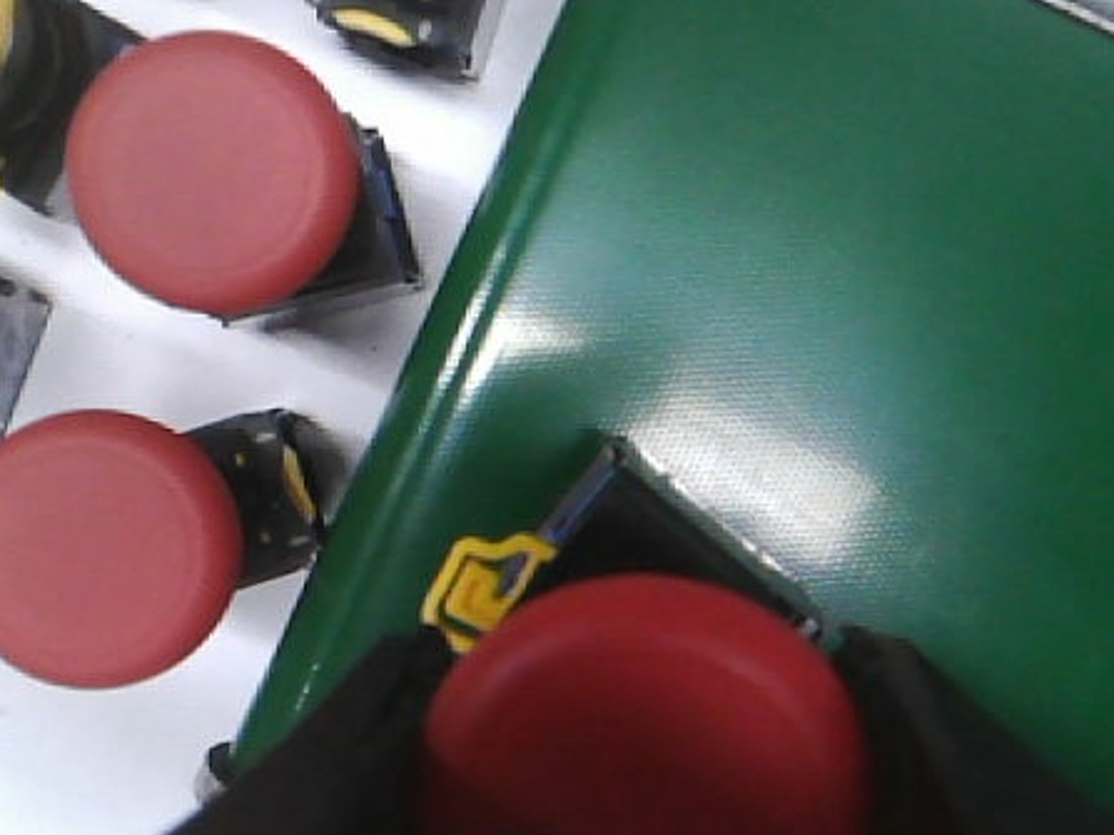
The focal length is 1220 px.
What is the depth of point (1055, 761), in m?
0.179
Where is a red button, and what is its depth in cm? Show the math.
Location: (95, 532)
Edge pixels: (31, 674), (156, 424)
Apparent size = sqrt((156 - 31)^2 + (674 - 424)^2) = 280 px
Physical size ≈ 3.7 cm
Depth = focal length * physical size / apparent size = 1220 * 3.7 / 280 = 16.1 cm
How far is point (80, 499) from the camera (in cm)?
16.4
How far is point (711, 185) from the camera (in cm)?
17.4
